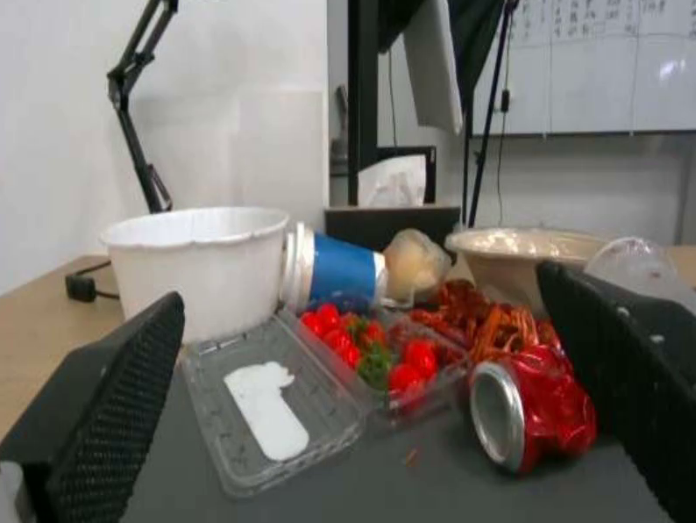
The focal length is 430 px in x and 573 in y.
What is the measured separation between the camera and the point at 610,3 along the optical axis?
251.2 cm

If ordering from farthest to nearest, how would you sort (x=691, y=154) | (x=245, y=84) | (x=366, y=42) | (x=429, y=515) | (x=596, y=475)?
(x=691, y=154)
(x=366, y=42)
(x=245, y=84)
(x=596, y=475)
(x=429, y=515)

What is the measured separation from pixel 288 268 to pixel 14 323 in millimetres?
368

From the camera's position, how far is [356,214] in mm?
718

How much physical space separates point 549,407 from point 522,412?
0.085 feet

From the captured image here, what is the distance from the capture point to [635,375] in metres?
0.089

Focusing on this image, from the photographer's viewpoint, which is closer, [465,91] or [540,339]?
[540,339]

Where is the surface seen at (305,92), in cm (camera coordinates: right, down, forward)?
(-7.4, -22.1, 74.7)

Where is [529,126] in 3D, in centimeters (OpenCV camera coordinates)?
(108.6, -60.5, 262.7)

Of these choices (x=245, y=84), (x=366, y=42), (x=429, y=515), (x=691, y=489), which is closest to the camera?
(x=691, y=489)

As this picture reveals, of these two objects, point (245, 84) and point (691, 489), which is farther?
point (245, 84)

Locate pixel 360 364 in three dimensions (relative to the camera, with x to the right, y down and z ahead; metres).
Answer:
(0.011, 0.069, 0.384)

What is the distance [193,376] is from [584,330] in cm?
35.9

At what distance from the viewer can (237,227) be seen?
647mm

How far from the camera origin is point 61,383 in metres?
0.079

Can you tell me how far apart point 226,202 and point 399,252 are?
41.5 centimetres

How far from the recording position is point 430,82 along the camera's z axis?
1.406m

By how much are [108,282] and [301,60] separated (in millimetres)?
447

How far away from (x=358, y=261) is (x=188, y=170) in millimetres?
448

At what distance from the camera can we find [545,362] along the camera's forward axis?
0.329 meters

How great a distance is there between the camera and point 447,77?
1283 millimetres

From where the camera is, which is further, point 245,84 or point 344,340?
point 245,84

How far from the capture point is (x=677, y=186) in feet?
10.005
